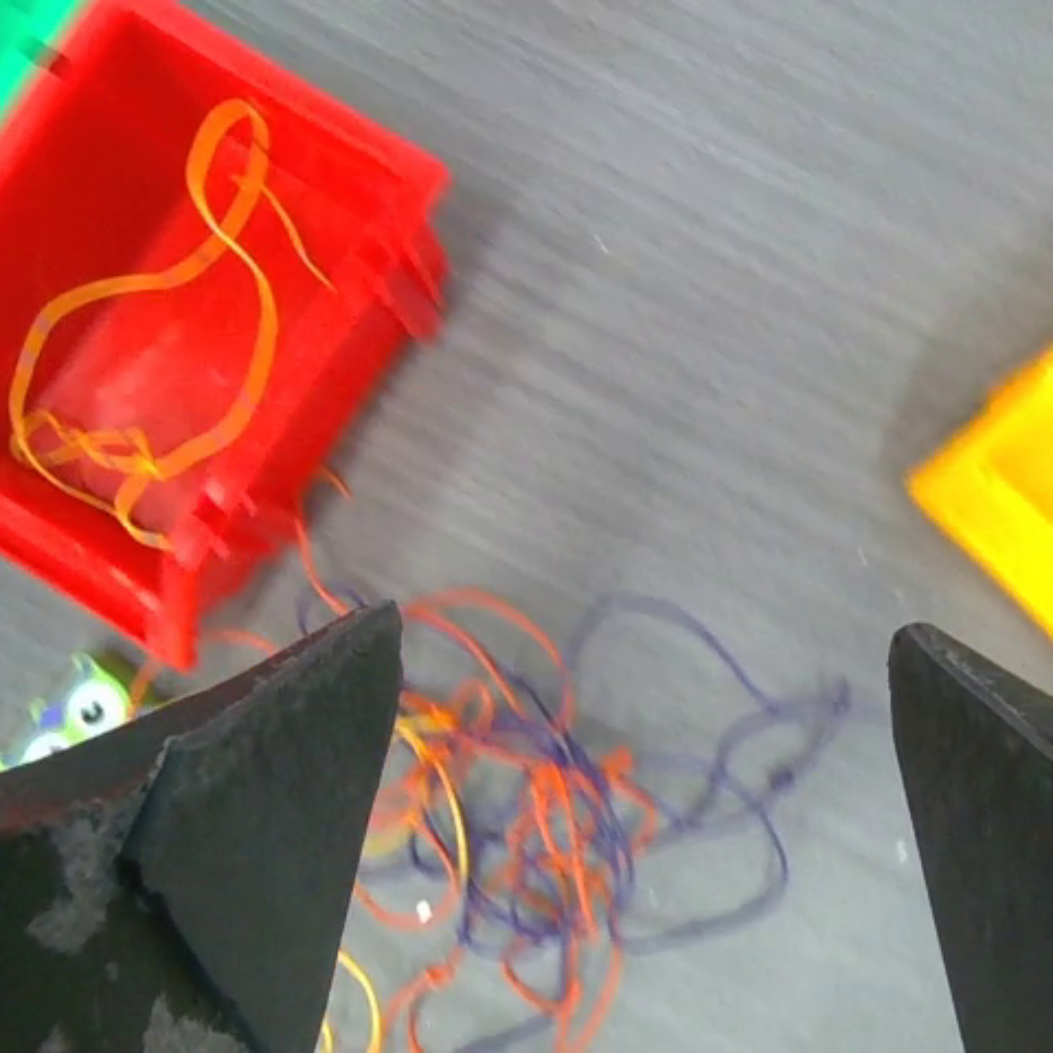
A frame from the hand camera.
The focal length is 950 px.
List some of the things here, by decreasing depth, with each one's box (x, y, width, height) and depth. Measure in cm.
1. yellow string: [9, 99, 322, 452]; 34.1 cm
2. orange string: [292, 516, 368, 537]; 33.9 cm

